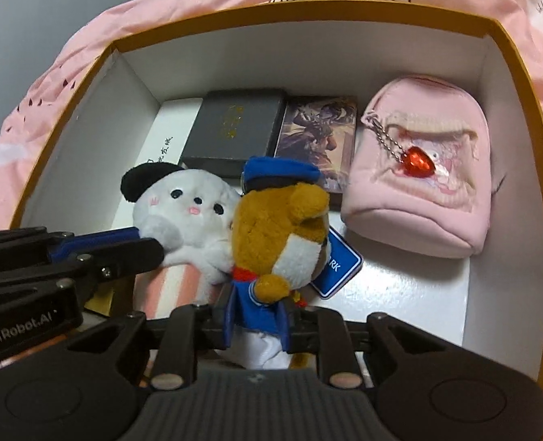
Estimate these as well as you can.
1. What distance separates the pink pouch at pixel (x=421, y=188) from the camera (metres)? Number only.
0.155
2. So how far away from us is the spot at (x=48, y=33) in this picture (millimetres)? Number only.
837
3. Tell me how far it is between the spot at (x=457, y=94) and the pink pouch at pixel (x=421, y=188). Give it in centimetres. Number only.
8.6
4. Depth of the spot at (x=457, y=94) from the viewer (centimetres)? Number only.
17.0
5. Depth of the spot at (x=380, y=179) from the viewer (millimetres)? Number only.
164
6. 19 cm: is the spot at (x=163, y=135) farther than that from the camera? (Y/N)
Y.
